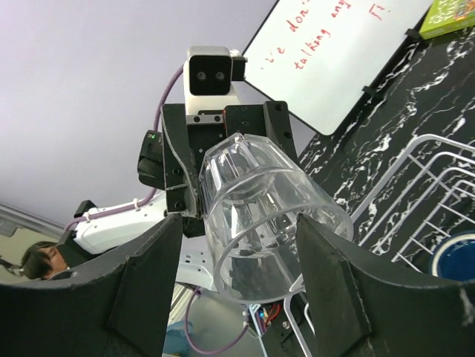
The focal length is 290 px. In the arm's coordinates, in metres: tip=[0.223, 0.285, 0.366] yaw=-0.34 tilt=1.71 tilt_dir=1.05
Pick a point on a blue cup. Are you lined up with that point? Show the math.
Blue cup: at (453, 262)
Where the gripper would land if lowered straight down: (236, 219)
Offset right in the picture ≈ 0.032 m
Offset up in the picture ≈ 0.069 m, ignoring height (the point only appears below the landing spot because of the viewpoint)
Picture right, in the arm's axes = (cos(yaw), sin(yaw)) = (cos(-0.34), sin(-0.34)) = (0.943, -0.333)
Picture up, in the arm's axes = (-sin(yaw), cos(yaw)) = (0.333, 0.943)
Move = offset right * picture right + offset up * picture up = 0.032 * (0.943, -0.333) + 0.069 * (0.333, 0.943) = (0.053, 0.054) m
Goal = tip + move = (0.223, 0.285) + (0.053, 0.054) = (0.276, 0.339) m
Length of the move = sqrt(0.053^2 + 0.054^2) = 0.076 m
Lined up (within 0.02 m)? 0.076 >= 0.02, so no
